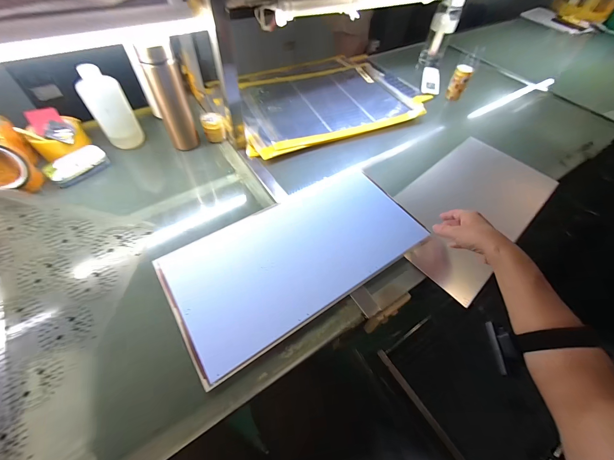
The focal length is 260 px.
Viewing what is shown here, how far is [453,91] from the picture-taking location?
0.896 metres

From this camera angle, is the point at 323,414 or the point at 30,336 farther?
the point at 323,414

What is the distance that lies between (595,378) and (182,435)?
478mm

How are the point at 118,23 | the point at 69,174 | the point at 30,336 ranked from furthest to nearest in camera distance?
the point at 69,174 > the point at 118,23 > the point at 30,336

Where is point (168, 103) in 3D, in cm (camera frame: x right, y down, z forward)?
(-29.1, -26.5, 55.5)

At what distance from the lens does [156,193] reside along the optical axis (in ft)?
2.377

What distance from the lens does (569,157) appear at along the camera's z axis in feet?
2.627

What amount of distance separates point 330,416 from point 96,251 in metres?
0.534

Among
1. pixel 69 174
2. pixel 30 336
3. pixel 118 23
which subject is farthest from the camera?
pixel 69 174

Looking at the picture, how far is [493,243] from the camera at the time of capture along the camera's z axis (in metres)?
0.382

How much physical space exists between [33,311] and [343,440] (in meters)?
0.560

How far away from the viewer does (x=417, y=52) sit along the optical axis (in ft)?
3.521

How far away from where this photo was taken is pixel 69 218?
1.145 ft

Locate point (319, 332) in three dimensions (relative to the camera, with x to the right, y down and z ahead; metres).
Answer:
(0.021, 0.168, 0.429)

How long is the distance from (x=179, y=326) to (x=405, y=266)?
1.329ft

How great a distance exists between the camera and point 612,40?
160.9 centimetres

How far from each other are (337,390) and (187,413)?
33.3cm

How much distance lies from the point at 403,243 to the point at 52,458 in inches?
23.02

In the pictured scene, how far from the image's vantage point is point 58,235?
331 millimetres

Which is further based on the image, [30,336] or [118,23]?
[118,23]

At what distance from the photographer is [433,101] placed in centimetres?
90.7

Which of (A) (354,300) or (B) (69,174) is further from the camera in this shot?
(B) (69,174)

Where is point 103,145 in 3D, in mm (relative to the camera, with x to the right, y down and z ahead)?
(-471, -195, 614)
